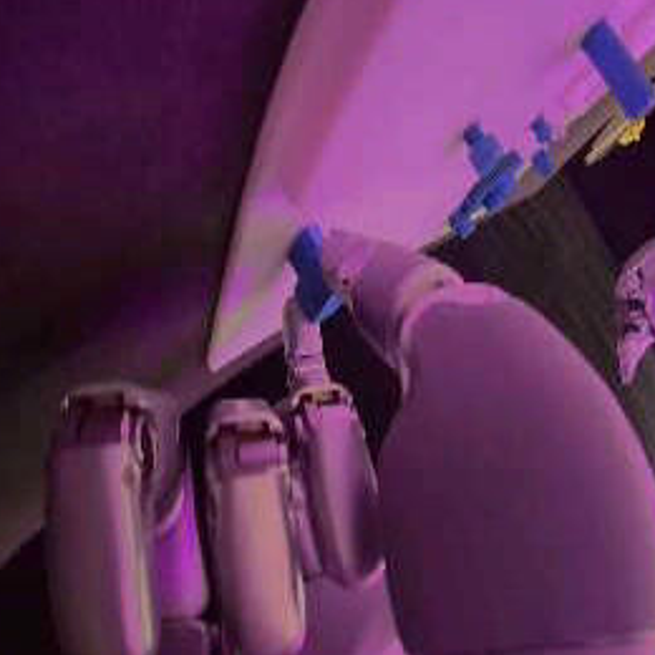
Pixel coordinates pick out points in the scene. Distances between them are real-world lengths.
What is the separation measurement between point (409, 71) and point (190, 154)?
0.168 ft

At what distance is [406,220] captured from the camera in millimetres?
212

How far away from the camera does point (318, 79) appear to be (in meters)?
0.066

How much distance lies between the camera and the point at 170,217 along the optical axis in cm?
8.5

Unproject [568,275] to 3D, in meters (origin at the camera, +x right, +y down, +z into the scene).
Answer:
(1.126, -0.224, 1.342)

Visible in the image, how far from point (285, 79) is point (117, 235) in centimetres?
4.9

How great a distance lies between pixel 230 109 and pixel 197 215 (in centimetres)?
2.8

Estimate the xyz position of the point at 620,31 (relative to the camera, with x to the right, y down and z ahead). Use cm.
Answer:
(17.8, -16.5, 13.6)

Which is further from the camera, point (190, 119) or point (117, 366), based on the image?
point (117, 366)

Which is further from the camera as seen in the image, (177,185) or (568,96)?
(568,96)

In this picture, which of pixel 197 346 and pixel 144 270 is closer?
pixel 144 270

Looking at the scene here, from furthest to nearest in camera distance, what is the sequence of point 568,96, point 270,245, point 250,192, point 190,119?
point 568,96 → point 270,245 → point 250,192 → point 190,119

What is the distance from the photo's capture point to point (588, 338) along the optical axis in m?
1.218

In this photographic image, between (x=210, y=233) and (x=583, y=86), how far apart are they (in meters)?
0.261

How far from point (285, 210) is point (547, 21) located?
0.097 metres

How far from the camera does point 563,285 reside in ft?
4.150

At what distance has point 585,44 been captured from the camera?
0.098 meters

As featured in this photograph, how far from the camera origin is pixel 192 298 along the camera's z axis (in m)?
0.122

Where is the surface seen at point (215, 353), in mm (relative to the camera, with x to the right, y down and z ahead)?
(-55, 10, 165)

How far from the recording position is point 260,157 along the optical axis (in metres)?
0.083

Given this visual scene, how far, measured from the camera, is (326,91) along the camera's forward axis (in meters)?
0.066

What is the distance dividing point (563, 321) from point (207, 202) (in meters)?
1.434

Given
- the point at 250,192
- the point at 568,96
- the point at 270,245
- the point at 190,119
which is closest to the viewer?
the point at 190,119
